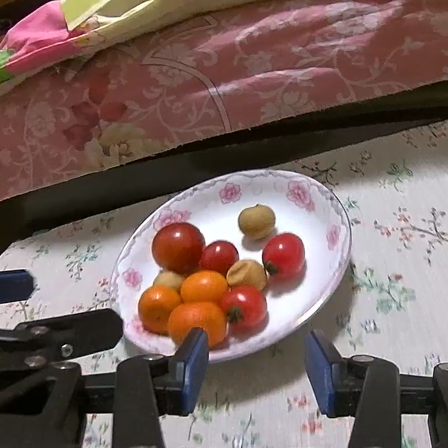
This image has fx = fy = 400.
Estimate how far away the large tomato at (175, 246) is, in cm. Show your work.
Actual size ~ 4.1 cm
Endpoints: (152, 240), (202, 253)
Size in pixels = sqrt((202 - 152)**2 + (253 - 240)**2) = 52 px
Distance from the camera = focal length * actual size / size in pixels = 400 * 4.1 / 52 = 31.5 cm
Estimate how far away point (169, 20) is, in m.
0.313
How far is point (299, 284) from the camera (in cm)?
27.3
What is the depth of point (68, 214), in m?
0.436
